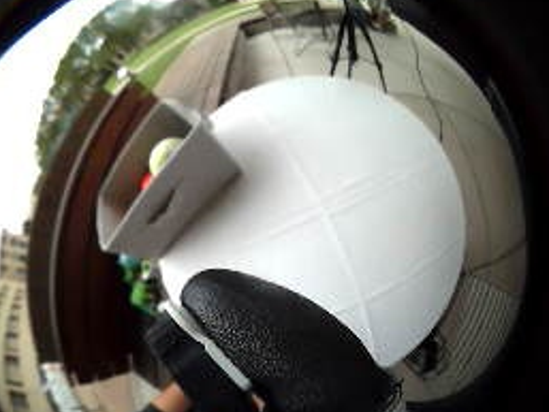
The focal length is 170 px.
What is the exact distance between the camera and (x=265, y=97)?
0.445 m

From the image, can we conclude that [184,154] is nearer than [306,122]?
Yes

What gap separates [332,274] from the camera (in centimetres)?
27.8

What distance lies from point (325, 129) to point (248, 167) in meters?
0.194

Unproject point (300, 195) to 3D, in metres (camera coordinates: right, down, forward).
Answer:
(0.049, -0.020, 0.328)

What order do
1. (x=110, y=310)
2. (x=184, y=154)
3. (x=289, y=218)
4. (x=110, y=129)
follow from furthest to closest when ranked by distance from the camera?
(x=110, y=129)
(x=110, y=310)
(x=289, y=218)
(x=184, y=154)

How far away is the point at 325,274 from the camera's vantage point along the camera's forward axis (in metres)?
0.281

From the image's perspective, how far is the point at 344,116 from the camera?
36.7cm

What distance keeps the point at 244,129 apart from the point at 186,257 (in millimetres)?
356

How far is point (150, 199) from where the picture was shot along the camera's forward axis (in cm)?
22.3

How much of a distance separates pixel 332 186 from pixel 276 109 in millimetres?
249

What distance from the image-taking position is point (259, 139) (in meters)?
0.387

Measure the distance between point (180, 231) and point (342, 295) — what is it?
1.195 feet

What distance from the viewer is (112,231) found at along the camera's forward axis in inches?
10.00

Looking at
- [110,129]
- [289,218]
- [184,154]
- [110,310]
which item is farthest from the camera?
[110,129]

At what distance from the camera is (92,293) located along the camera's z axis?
18.33 inches

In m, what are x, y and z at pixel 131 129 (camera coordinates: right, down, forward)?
(-1.137, -0.699, 0.963)

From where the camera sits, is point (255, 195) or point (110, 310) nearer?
point (255, 195)

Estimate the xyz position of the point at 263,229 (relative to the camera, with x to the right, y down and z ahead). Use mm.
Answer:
(-19, 45, 321)

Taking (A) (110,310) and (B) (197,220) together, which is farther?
(A) (110,310)

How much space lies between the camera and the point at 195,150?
24.1 centimetres

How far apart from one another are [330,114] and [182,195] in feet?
1.244

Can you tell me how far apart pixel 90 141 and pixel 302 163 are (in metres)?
1.357
